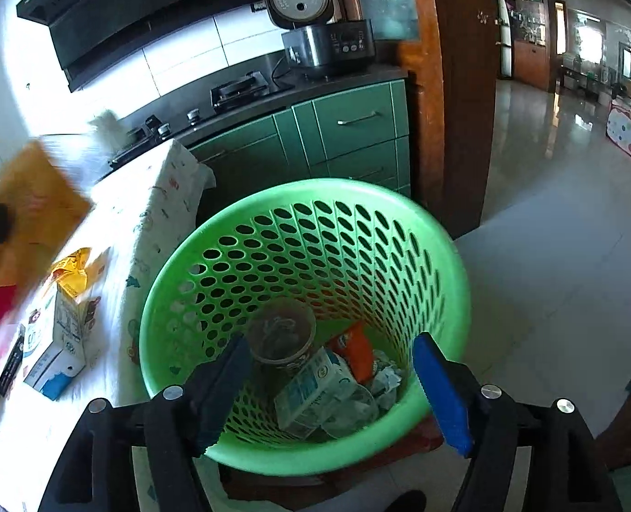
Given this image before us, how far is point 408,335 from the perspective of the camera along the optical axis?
0.306 m

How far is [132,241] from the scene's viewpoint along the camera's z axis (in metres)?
0.286

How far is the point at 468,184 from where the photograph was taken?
3.248ft

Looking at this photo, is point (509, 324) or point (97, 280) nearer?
point (97, 280)

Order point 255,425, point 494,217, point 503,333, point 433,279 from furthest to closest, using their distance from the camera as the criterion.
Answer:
point 494,217, point 503,333, point 255,425, point 433,279

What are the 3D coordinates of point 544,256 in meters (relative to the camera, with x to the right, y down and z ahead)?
(1.053, -0.007, 0.990)

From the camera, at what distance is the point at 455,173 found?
3.031 ft

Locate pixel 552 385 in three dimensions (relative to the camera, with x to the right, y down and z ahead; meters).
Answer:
(0.804, 0.438, 0.631)

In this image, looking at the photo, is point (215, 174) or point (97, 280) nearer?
point (97, 280)

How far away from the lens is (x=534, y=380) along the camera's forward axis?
0.671 m

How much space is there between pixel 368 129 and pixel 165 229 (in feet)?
2.354

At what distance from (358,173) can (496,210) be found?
0.856m

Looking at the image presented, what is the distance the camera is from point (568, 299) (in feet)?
2.668

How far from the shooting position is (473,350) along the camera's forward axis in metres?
0.823

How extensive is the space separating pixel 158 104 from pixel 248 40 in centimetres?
47.9

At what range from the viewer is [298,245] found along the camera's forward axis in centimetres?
34.1

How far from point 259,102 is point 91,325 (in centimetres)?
71.9

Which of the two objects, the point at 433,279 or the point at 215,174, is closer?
the point at 433,279

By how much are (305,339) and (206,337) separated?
4.70 inches

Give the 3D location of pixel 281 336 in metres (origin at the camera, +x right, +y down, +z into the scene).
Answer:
(-0.045, 0.104, 0.356)

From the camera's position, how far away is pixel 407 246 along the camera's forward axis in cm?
25.2

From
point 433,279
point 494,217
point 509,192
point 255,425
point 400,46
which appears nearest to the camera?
point 433,279
